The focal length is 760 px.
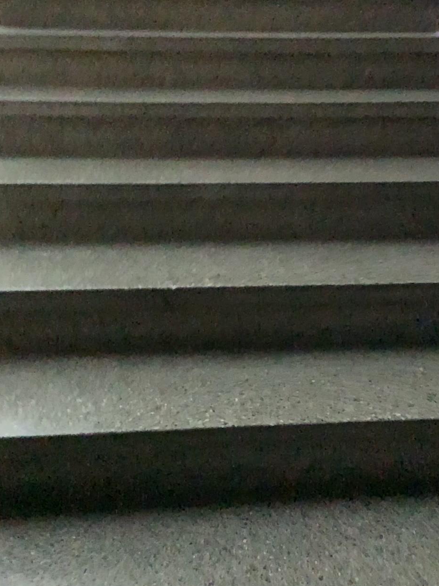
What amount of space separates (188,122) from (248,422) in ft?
3.31

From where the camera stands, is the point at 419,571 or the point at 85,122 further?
the point at 85,122

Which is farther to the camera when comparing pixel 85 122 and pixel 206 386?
pixel 85 122

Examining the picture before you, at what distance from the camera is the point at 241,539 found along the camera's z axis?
1359 millimetres

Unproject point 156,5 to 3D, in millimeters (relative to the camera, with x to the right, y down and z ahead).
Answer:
(-223, -1014, 2631)

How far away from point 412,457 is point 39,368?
2.59 feet

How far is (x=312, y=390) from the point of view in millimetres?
1539

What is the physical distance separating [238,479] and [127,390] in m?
0.28

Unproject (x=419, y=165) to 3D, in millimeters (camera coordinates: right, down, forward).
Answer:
(564, -358, 2098)

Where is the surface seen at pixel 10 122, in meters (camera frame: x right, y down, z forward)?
(-0.59, -0.48, 2.12)

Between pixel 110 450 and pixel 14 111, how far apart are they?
1.11 metres

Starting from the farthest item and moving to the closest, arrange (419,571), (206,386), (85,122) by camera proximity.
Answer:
1. (85,122)
2. (206,386)
3. (419,571)

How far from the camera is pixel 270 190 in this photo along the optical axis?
1.91m

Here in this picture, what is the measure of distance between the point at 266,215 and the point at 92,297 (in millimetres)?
523

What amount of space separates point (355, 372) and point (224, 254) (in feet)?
1.44

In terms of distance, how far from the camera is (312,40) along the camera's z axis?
7.96 ft

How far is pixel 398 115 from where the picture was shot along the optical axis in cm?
214

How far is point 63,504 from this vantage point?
4.76 feet

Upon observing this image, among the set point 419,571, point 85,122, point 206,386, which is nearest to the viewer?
point 419,571

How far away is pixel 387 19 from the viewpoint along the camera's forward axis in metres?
2.57

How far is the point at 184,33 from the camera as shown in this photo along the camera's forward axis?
2448mm

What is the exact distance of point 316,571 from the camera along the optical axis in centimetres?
128
